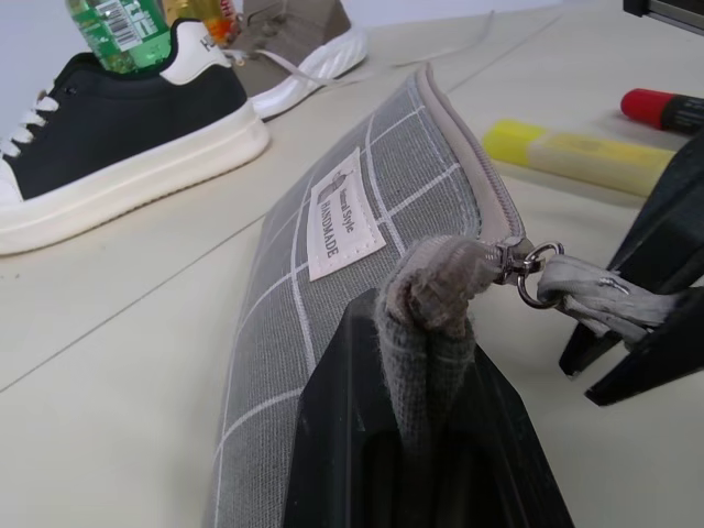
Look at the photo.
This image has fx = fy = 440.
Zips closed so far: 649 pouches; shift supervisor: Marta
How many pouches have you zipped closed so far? 649 pouches
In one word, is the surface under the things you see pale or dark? Pale
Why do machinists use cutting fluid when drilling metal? It cools and lubricates the cut, which helps the drill bit last longer.
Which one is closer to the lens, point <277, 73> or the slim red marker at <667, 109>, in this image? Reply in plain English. the slim red marker at <667, 109>
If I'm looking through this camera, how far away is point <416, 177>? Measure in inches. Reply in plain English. Roughly 4.8 in from the viewpoint.
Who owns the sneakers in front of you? I can't tell who owns them from the picture.
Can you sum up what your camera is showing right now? Black gripper fingers are holding a zippered fabric pouch and its pull on a pale surface, with shoes, bottles and markers around it.
